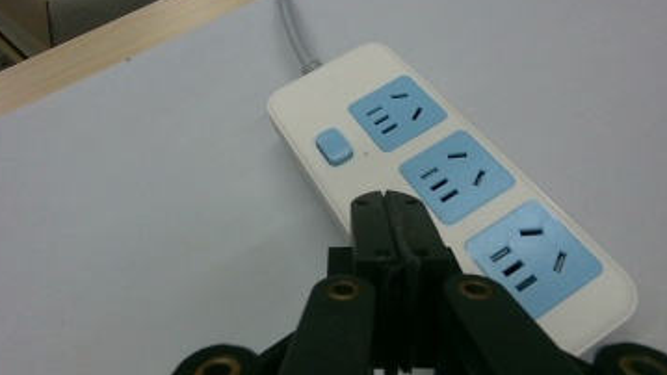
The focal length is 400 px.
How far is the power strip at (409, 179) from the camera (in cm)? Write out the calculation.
Real size: about 16.4 cm
Opposite edges: (303, 78), (585, 347)
Apparent size = sqrt((585 - 303)^2 + (347 - 78)^2) = 390 px
Depth = focal length * real size / apparent size = 400 * 16.4 / 390 = 16.8 cm
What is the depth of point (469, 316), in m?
0.065
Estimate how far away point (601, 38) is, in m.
0.228
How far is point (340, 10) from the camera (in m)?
0.275
